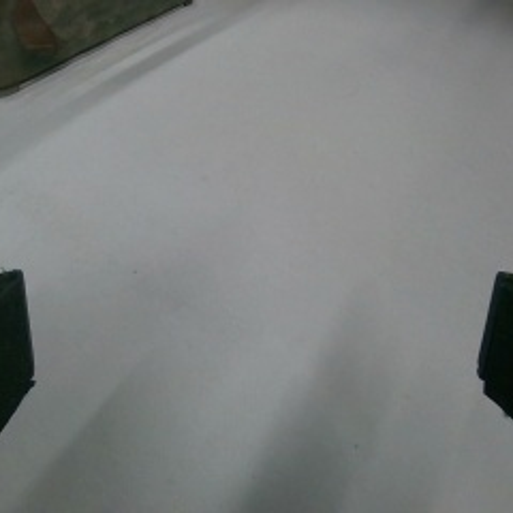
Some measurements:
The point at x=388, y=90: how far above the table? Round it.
0 centimeters
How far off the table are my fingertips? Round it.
3 centimeters
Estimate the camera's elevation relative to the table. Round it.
12 centimeters
